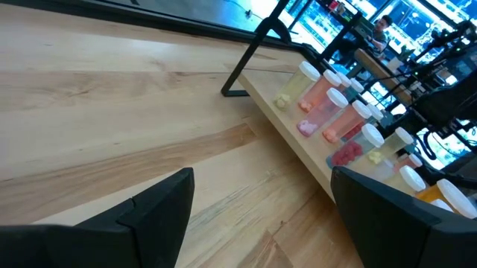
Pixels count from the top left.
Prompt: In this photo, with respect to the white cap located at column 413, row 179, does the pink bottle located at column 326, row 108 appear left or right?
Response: left

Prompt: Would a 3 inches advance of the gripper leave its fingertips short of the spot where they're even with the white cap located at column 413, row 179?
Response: yes

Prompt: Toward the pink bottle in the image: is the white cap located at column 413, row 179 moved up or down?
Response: up

